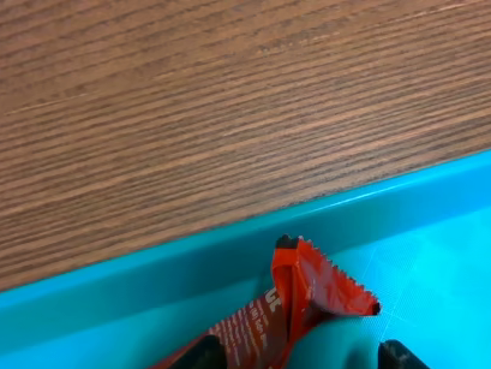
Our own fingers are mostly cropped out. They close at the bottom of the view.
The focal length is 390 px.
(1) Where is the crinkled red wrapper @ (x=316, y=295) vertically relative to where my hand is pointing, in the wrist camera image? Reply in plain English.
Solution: It's 15 mm up.
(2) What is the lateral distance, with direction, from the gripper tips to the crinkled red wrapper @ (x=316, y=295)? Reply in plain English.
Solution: Approximately 4 mm to the right.
